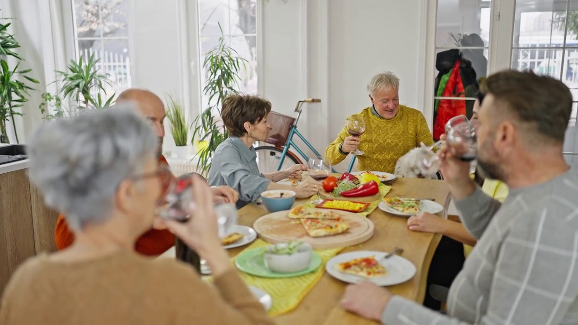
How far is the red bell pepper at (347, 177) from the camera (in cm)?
272.1
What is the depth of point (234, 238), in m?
1.786
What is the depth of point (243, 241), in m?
1.855
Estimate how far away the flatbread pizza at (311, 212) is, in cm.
206.4
